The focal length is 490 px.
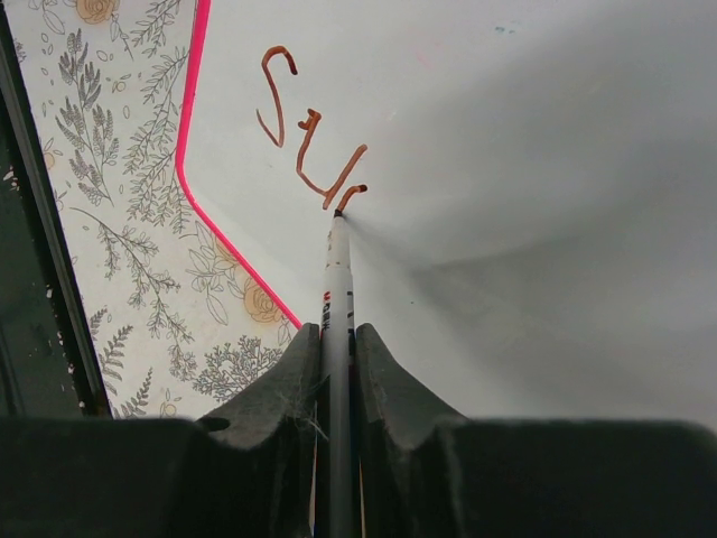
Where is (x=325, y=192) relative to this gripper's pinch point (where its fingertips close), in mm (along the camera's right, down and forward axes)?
(-6, -49, 37)

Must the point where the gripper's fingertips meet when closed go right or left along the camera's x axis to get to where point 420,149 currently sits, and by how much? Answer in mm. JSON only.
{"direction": "right", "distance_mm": 25}

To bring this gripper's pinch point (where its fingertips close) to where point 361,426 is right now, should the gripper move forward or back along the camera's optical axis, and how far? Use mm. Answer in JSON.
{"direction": "back", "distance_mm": 54}

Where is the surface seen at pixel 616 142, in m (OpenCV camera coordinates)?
(0.060, -0.029, 0.114)

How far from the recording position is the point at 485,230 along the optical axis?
0.15 m

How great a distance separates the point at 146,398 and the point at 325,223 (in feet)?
0.58

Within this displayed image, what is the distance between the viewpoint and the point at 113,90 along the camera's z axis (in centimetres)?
29.3

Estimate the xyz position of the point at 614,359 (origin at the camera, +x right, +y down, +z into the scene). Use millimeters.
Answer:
(78, 28, 150)

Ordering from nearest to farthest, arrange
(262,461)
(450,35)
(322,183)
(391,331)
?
(262,461), (450,35), (322,183), (391,331)

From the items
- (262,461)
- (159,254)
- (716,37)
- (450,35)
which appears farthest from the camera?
(159,254)

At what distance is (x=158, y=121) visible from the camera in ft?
0.95

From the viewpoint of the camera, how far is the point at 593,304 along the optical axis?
0.475 feet

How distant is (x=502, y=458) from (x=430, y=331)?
16.8 cm

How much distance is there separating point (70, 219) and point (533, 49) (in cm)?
28.7

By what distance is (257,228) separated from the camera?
0.758 ft

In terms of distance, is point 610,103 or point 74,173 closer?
point 610,103

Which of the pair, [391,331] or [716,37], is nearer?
[716,37]

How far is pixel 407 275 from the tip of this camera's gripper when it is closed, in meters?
0.05

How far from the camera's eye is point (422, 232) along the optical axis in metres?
0.17

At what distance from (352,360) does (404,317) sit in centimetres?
8.0

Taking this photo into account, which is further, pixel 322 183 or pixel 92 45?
pixel 92 45

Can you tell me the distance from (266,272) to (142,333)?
0.10 metres

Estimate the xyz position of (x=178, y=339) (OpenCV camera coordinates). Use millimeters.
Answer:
(-108, 42, 286)

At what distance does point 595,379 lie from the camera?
0.16m

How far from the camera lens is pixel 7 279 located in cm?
29.8

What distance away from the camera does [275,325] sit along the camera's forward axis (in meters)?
0.28

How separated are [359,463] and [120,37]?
30.6cm
